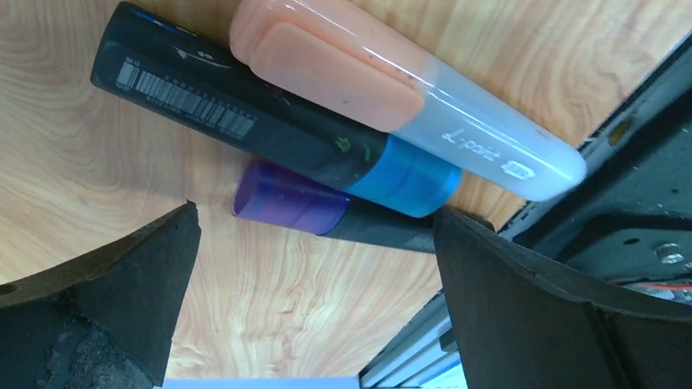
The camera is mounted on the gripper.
Turn the picture upside down. Is the purple-capped marker seen at column 289, row 202 now to the left or right of the orange highlighter seen at column 403, row 90?
Answer:
right
Rotate this picture by 180°. Which side is the purple-capped marker seen at column 289, row 202 on relative to the orange highlighter seen at column 403, row 90, right or left?
Answer:
right
